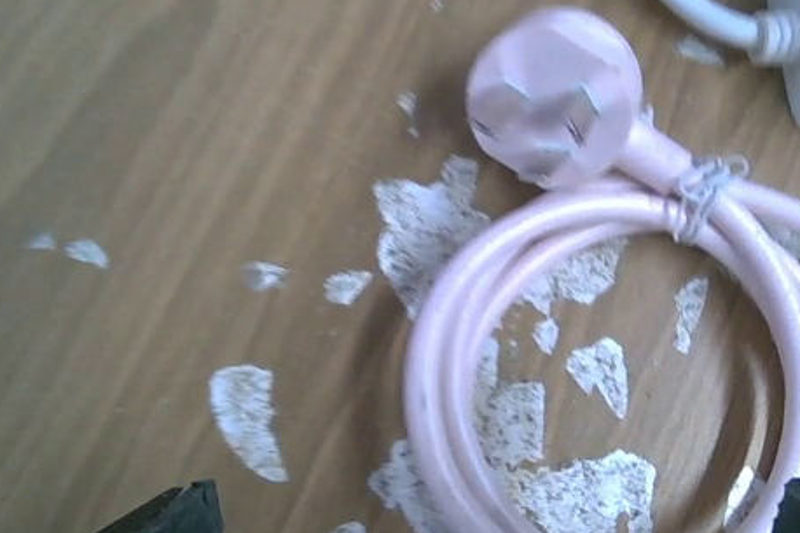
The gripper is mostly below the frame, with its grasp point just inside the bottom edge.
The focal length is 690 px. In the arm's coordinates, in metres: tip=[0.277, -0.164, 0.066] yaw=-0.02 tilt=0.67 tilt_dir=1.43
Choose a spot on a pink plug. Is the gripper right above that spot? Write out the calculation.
Pink plug: pixel (554, 89)
Where the gripper would land: (475, 502)
Offset right in the image ≈ 0.016 m
Offset up in the image ≈ 0.081 m
Image right, in the arm's axes = (cos(yaw), sin(yaw)) = (cos(-0.02), sin(-0.02)) = (1.000, -0.020)
Image up, in the arm's axes = (-sin(yaw), cos(yaw)) = (0.020, 1.000)
Move = offset right · image right + offset up · image up = 0.016 · (1.000, -0.020) + 0.081 · (0.020, 1.000) = (0.018, 0.081) m
Target = tip + move = (0.277, -0.164) + (0.018, 0.081) = (0.295, -0.083) m
Distance to move = √(0.018² + 0.081²) = 0.083 m
Lined up (within 0.02 m)? 0.083 ≥ 0.02, so no
